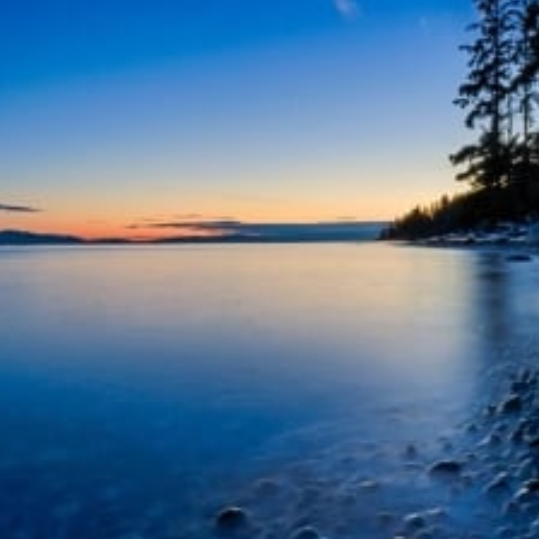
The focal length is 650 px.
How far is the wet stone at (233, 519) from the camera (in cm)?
271.8
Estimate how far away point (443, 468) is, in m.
3.183
